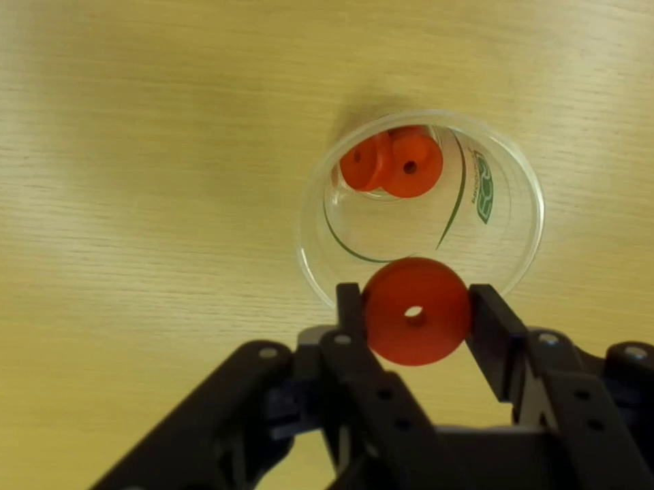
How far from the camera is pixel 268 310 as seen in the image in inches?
13.50

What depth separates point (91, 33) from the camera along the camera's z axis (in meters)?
0.26

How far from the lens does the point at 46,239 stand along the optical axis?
1.035 ft

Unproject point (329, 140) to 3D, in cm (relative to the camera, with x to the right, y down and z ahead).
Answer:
(0.1, -6.0, 28.6)

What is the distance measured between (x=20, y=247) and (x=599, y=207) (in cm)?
36.3

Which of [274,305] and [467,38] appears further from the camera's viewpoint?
[274,305]

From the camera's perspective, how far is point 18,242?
0.32 metres

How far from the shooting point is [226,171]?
0.29 m

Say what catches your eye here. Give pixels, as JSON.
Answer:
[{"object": "red ring", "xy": [447, 305]}, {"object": "clear cup", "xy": [398, 227]}, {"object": "rings", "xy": [422, 185]}]

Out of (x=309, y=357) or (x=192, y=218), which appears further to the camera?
(x=192, y=218)

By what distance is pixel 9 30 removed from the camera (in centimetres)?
25.7

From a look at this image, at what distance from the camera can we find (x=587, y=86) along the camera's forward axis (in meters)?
0.27

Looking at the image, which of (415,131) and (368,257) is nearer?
(415,131)

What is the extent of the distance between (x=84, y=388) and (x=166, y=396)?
2.41 inches

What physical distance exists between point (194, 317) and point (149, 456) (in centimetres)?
26.6

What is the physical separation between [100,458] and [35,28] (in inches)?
12.95

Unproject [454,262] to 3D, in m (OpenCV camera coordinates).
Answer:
(0.082, 0.011, 0.323)

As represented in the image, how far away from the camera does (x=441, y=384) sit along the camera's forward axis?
37.8 cm
